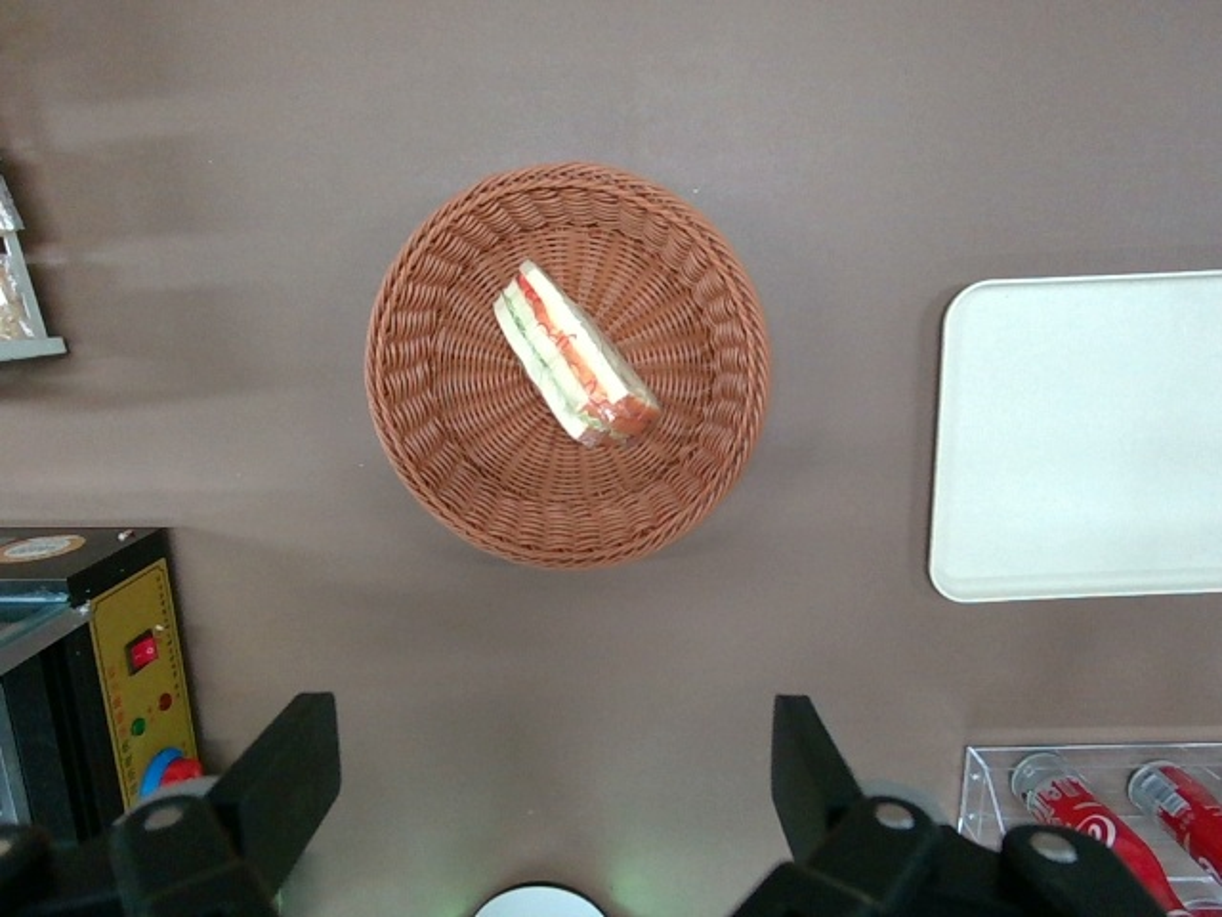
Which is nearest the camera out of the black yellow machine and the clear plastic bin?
black yellow machine
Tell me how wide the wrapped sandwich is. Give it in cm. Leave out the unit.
5.6
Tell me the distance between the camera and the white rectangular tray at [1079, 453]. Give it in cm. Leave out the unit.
59.8
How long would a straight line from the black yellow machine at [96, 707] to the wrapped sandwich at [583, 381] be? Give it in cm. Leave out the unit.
43.1
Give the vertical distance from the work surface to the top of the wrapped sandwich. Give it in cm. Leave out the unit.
13.0
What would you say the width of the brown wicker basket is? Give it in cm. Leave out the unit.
28.8
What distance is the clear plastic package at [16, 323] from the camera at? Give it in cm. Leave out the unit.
55.1
